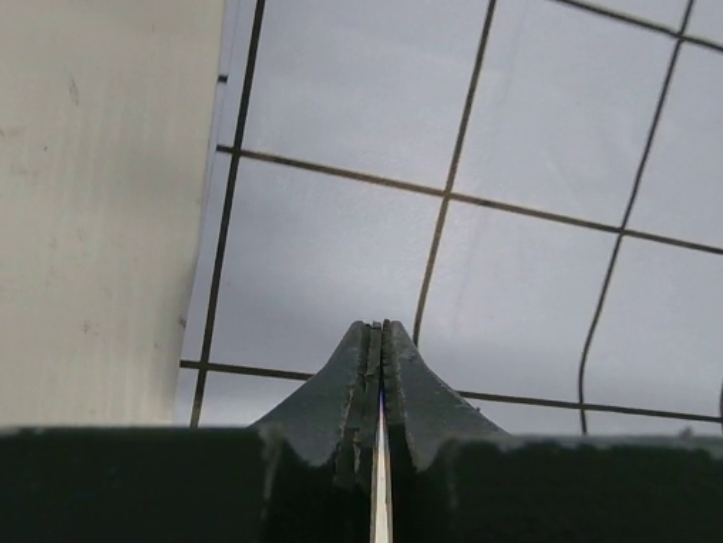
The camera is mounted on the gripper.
The depth of the cloth located at column 330, row 261 is 22.3 centimetres.
From the lens, the point at column 564, row 502 is about 3.0 centimetres away.
Depth-wise, of the point at column 111, row 32 and the point at column 585, row 425, the nearer is the point at column 111, row 32.
The distance from the camera to the point at column 514, row 228 comes out to 23.3 centimetres.
The distance from the camera to the point at column 32, row 332 is 21.1 centimetres.
The estimated depth of the point at column 481, row 133 from the camera is 22.0 centimetres.
From where the picture was taken, the point at column 110, row 302 is about 21.4 centimetres away.
The vector from the cloth located at column 330, row 261 to the point at column 564, row 502 has a length of 19.5 centimetres.
